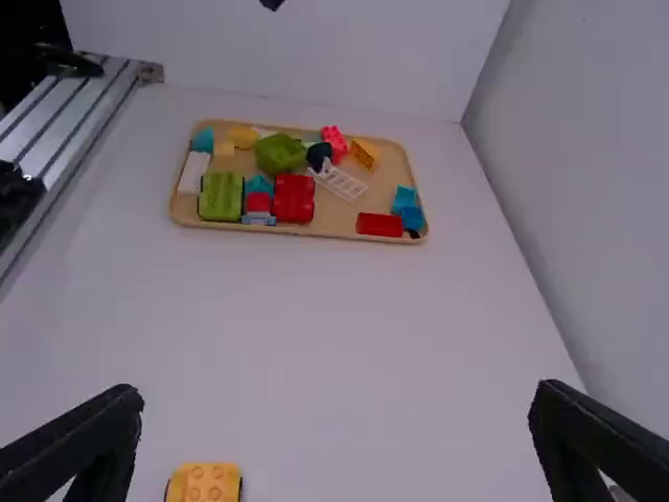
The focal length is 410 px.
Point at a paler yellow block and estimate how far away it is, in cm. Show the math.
Pixel: (203, 481)
Edges: (169, 482), (240, 482)
Apparent size = 240 - 169 = 71 px
Actual size ≈ 5.7 cm
Distance from the camera = focal length * actual size / apparent size = 410 * 5.7 / 71 = 32.9 cm
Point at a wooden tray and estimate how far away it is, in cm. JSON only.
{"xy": [336, 214], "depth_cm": 61.6}
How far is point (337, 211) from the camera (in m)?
0.62
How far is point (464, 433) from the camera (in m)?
0.43
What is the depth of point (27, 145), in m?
0.55
